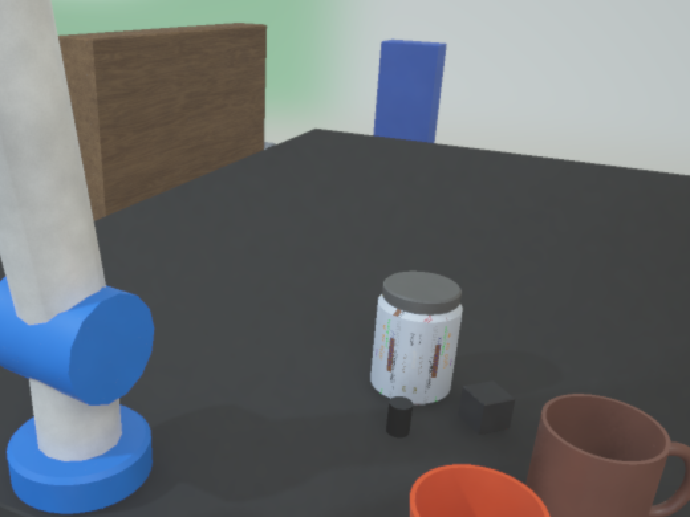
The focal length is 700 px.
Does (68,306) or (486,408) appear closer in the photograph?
(68,306)

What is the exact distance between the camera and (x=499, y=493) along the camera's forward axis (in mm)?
444

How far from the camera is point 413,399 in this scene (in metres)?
0.69

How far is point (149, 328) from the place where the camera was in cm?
52.6

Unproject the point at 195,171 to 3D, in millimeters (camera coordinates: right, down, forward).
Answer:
(-410, -237, 1907)

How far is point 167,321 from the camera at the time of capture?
2.709 feet

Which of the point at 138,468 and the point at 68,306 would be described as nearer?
the point at 68,306

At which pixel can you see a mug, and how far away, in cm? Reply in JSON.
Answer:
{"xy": [601, 488], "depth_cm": 47.6}

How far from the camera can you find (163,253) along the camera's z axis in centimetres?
102.9

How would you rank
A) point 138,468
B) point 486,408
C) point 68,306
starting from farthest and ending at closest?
point 486,408 > point 138,468 > point 68,306

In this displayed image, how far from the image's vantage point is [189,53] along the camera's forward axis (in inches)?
70.02

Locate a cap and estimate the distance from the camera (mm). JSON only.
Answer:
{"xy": [400, 416], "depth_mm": 633}

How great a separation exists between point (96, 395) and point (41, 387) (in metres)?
0.04

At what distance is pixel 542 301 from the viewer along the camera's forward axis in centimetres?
96.0

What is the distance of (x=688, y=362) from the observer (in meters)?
0.82

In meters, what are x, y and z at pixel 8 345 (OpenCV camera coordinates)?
(-0.242, 0.062, 0.484)

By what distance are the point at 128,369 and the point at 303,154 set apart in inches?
48.08

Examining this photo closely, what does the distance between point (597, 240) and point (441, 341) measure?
0.65 metres

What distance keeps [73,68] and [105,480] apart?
3.890ft

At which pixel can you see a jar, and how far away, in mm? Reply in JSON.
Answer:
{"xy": [415, 337], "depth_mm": 662}
